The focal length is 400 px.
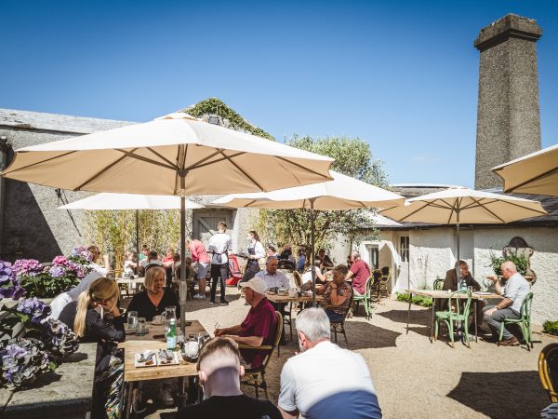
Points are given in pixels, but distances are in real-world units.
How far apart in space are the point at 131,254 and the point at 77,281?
21.4 ft

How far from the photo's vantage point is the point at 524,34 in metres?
16.3

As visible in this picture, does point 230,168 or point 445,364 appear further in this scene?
point 445,364

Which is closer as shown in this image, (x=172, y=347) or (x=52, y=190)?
(x=172, y=347)

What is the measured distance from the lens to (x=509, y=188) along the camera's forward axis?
4312 mm

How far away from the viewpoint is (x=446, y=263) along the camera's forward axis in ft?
37.3

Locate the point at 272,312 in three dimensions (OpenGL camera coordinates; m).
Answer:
(-0.06, -1.04, -4.09)

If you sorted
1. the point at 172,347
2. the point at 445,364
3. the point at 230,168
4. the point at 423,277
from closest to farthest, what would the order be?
the point at 172,347 → the point at 230,168 → the point at 445,364 → the point at 423,277

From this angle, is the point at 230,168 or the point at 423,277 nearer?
the point at 230,168

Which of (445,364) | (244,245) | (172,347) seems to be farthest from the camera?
(244,245)

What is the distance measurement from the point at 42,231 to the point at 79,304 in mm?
11057

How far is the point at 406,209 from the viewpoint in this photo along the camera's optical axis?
8.28m

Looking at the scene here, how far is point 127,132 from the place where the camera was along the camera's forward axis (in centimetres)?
283

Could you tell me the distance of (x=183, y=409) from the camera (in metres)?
1.81

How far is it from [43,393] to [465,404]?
4.27 metres

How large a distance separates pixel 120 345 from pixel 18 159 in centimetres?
174

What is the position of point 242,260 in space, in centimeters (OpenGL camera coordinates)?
(-142, -195, -1550)

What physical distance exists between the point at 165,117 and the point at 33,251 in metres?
11.9

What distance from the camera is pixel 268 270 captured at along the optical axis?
732 centimetres

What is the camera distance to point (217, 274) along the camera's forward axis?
10.3 metres

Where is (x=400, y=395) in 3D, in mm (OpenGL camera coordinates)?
(1420, -2171, -4707)

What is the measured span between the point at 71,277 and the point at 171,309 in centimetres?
232

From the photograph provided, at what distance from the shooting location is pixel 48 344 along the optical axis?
2389 millimetres
